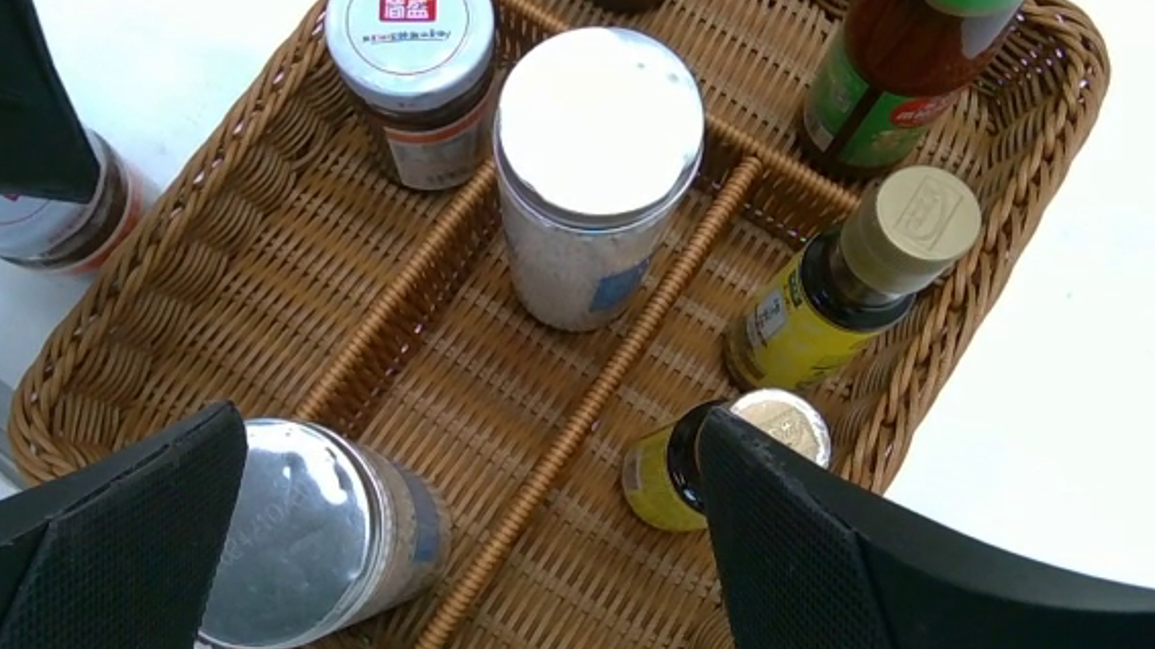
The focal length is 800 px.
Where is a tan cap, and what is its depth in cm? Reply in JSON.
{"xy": [917, 221], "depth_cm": 20.8}
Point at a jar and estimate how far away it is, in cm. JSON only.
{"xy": [598, 129], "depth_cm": 21.9}
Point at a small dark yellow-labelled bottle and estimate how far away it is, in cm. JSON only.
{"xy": [658, 472], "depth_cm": 26.1}
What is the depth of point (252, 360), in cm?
36.3
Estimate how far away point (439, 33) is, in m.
0.29
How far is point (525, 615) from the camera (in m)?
0.34
